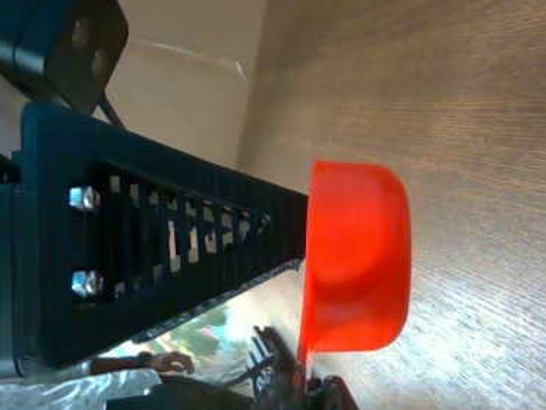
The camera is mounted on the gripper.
I want the depth gap: how far behind pixel (x=170, y=161) is pixel (x=511, y=359)? About 9.0 cm.
How much farther away does pixel (x=259, y=0) sit than pixel (x=305, y=19)? It's 22.5 cm farther away.
Could you work out the distance between pixel (x=502, y=185) and pixel (x=19, y=85)? They're about 21.9 cm apart.
Pixel (x=19, y=85) — depth? 16.6 cm, roughly.
Of pixel (x=502, y=185) and pixel (x=95, y=128), is the latter farther from the camera? Return a boolean. false
